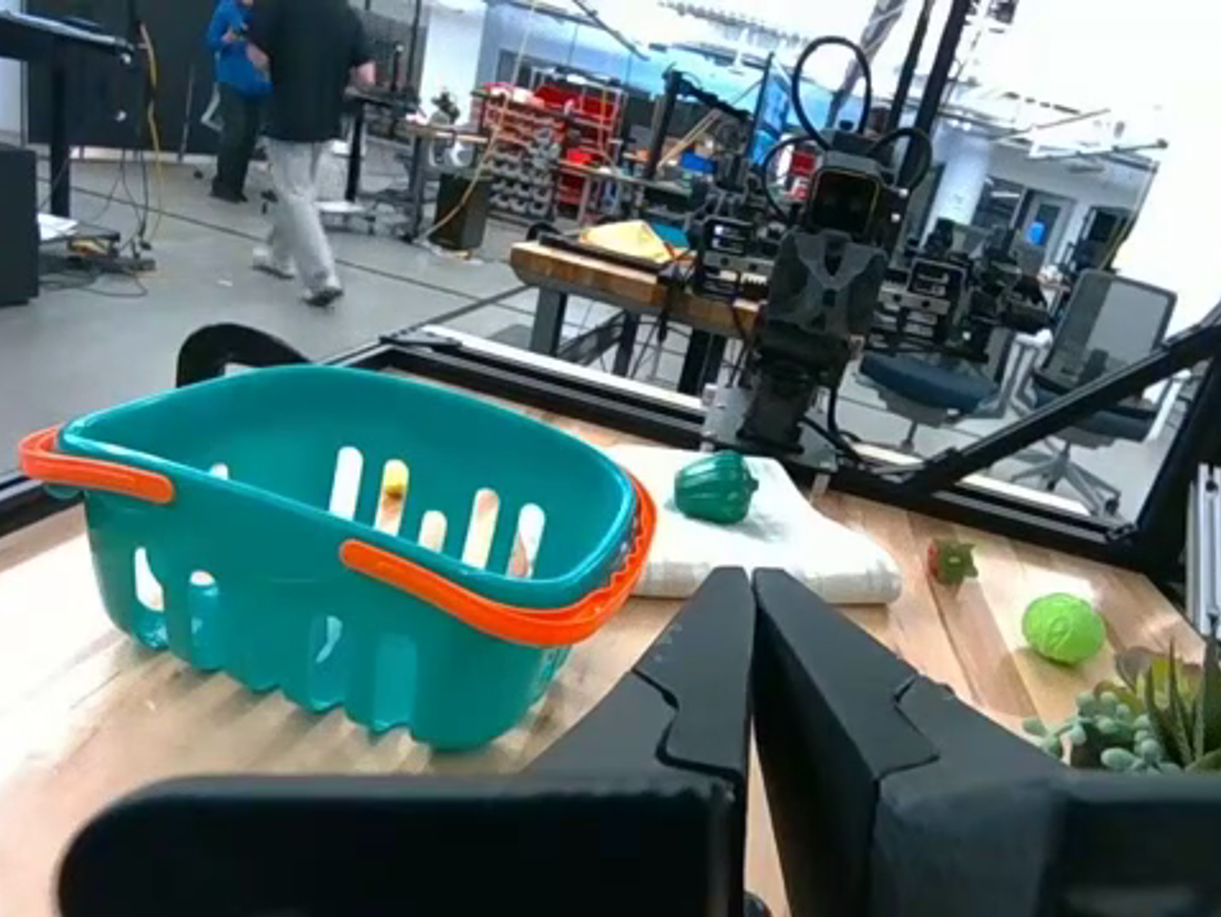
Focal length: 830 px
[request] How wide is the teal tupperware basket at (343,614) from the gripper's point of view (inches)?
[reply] 8.8
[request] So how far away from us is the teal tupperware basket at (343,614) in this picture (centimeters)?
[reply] 30.2
